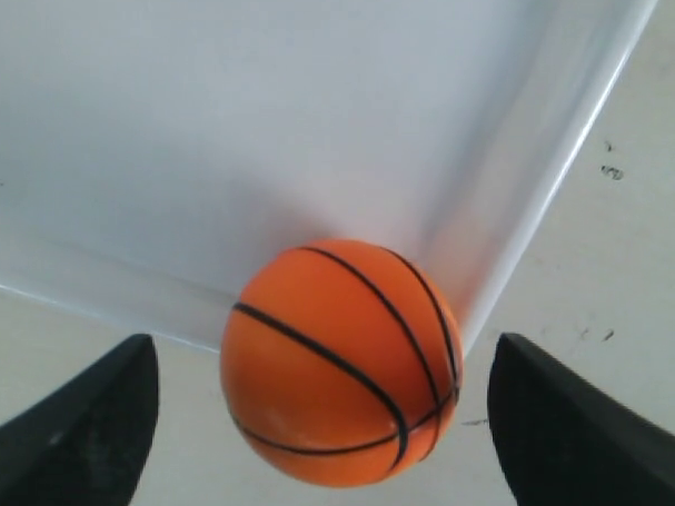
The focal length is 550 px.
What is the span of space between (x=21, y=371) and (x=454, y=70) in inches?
6.71

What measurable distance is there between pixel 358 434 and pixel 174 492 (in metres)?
0.124

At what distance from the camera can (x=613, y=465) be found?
3.09 inches

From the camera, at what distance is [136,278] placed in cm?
17.3

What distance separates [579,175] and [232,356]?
0.345 ft

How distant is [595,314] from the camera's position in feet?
0.558

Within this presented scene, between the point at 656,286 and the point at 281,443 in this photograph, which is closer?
the point at 281,443

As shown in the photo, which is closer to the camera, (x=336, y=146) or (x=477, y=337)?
(x=336, y=146)

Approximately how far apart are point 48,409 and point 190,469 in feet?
0.426

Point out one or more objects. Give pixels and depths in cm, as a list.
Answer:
- orange ball (341, 359): 11.3 cm

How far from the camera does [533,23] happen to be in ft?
0.454

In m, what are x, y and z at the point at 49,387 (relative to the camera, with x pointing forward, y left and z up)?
(0.191, 0.099, -0.046)

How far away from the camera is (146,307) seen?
17.6 cm

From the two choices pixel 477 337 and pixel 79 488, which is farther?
pixel 477 337

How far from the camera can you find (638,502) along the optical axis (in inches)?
2.85

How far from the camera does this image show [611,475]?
79 millimetres

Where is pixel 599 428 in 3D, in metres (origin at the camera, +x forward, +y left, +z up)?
(0.084, -0.039, -0.026)

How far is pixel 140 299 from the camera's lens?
17.5 centimetres
